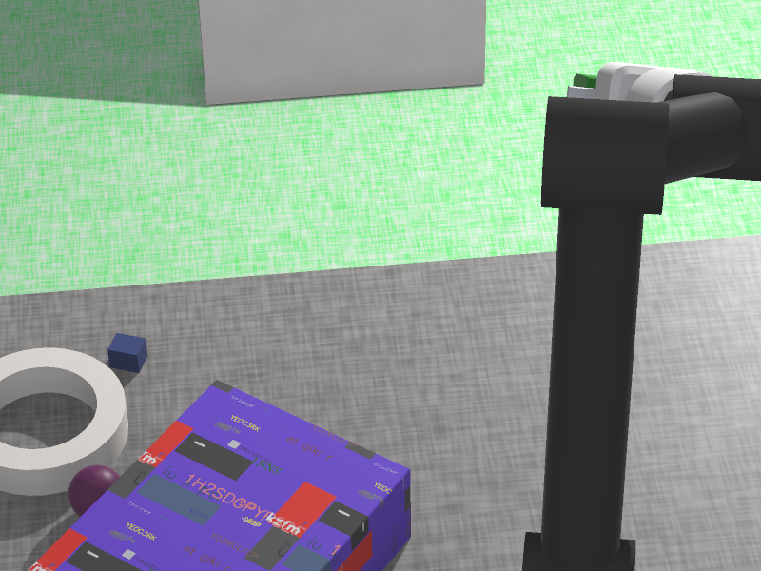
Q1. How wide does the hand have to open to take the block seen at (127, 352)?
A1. 0.03 metres

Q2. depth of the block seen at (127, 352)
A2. 1.69 metres

